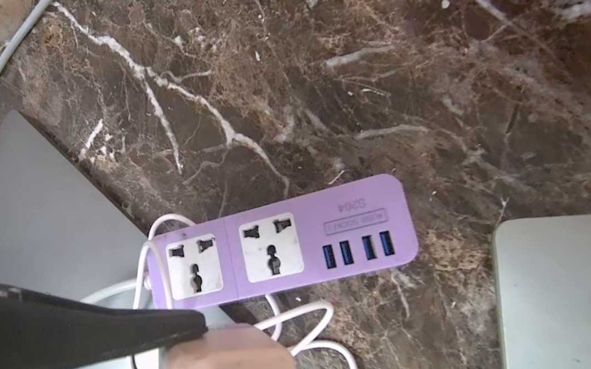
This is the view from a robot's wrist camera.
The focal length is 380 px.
1. Estimate how far pixel 383,208 lies from pixel 575,365 in the physical scene. Answer in centimetres. Reply in plain English.
11.8 cm
2. Depth to pixel 410,314, please. Answer in centimetres. Reply in plain English.
Pixel 410,314 sits about 24.2 cm away.
3. I'm checking: pixel 260,25 further than 14 cm from the camera? Reply YES or NO.
YES.
4. distance pixel 421,35 and pixel 410,314
Answer in centimetres. Reply in plain English.
Approximately 16.4 cm.
5. I want to know how far pixel 421,35 is from the camera. Answer in centimetres. Reply in plain English.
It's 27.2 cm away.
6. nearer the camera? pixel 449,4 or pixel 575,365
Reply in plain English.
Pixel 575,365 is nearer.
